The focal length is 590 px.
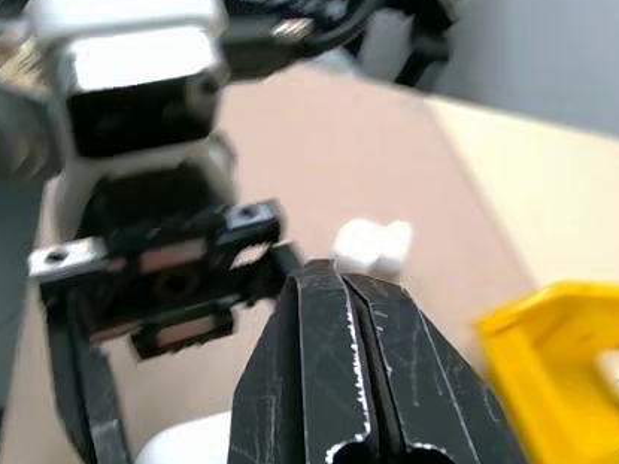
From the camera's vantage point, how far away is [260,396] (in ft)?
0.21

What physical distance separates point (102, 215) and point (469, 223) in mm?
414

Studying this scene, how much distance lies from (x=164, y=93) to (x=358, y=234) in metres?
0.29

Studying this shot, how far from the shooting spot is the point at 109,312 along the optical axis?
0.583 ft

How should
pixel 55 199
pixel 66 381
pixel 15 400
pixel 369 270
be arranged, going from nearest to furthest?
pixel 66 381
pixel 55 199
pixel 15 400
pixel 369 270

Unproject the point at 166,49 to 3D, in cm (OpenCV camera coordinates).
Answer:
(-3.6, -4.6, 14.9)

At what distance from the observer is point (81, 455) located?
143mm

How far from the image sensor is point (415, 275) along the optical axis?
1.483 feet

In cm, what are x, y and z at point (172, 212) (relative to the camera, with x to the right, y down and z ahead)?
(-4.2, -0.6, 18.1)

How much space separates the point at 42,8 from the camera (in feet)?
0.46

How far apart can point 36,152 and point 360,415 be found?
0.756 feet

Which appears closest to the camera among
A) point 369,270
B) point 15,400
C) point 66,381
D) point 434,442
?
point 434,442

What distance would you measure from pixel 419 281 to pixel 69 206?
30.6cm

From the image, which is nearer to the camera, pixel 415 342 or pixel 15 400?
pixel 415 342

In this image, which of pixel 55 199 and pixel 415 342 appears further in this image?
pixel 55 199

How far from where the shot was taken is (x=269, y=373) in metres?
0.07

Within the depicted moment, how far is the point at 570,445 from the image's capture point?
1.034ft

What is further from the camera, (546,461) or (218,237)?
(546,461)

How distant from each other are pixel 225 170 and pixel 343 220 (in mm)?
285

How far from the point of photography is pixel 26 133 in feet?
0.79

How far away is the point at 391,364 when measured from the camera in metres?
0.07

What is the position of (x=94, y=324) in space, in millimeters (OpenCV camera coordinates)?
(-63, 27, 172)

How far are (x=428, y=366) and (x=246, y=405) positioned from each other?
21 millimetres
